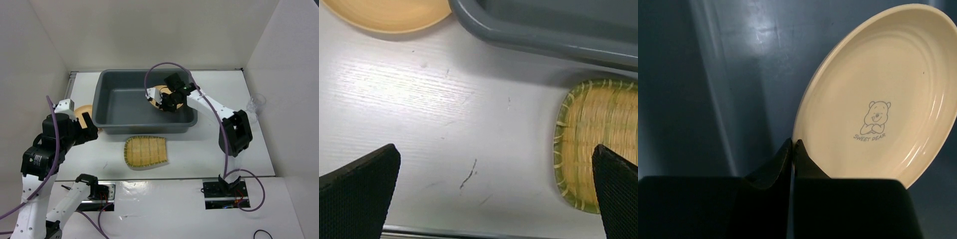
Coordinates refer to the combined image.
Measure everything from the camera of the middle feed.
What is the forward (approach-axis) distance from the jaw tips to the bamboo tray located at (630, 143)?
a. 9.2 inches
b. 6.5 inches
b
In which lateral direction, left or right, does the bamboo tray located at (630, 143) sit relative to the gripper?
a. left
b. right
b
